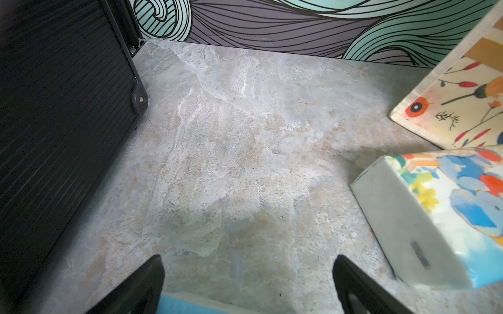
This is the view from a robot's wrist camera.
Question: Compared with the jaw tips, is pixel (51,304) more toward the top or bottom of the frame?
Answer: Pixel (51,304) is closer to the bottom edge than the jaw tips.

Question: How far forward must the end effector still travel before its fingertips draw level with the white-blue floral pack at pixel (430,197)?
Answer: Counting only the direction the gripper points, the white-blue floral pack at pixel (430,197) is ahead of the jaw tips by 0.041 metres.

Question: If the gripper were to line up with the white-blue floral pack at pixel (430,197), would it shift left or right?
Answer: The lateral correction needed for the white-blue floral pack at pixel (430,197) is to the right.

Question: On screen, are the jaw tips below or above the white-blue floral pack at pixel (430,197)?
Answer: The jaw tips appear below the white-blue floral pack at pixel (430,197) in the image.

